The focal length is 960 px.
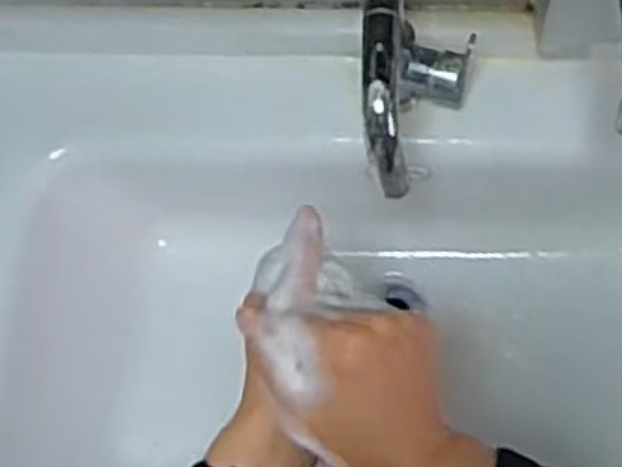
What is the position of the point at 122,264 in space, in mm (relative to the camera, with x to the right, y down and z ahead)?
(-166, 27, 875)

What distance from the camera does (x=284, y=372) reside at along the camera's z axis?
1.633ft

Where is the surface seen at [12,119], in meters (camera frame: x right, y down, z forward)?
(-0.254, -0.100, 0.845)

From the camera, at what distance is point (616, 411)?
0.82 metres

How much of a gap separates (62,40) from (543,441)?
0.55 metres

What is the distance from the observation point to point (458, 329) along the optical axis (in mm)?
889

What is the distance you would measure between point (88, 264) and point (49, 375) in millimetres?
98

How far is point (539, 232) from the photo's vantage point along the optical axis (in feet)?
2.82

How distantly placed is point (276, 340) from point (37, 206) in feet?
1.33

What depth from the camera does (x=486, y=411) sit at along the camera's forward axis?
0.88 metres

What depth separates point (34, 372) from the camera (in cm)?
83.8

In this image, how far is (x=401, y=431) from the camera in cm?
49.1

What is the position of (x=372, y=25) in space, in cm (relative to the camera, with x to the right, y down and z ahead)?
(3.9, -13.2, 59.5)

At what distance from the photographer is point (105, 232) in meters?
0.87

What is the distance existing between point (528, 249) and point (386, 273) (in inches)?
5.33

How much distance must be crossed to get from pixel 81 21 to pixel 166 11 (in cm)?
7.4

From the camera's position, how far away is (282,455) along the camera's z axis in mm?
529
